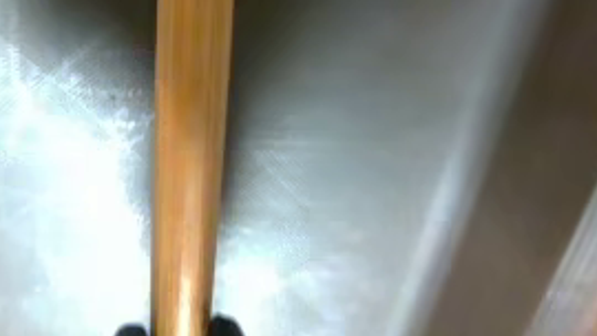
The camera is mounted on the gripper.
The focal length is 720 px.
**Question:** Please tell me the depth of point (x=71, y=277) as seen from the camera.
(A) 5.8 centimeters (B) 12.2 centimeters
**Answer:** (B) 12.2 centimeters

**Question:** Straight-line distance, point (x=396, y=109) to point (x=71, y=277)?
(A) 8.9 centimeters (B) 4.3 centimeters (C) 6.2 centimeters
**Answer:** (C) 6.2 centimeters

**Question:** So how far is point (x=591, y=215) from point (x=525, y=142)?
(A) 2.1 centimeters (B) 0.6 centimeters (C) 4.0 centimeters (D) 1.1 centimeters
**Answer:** (A) 2.1 centimeters

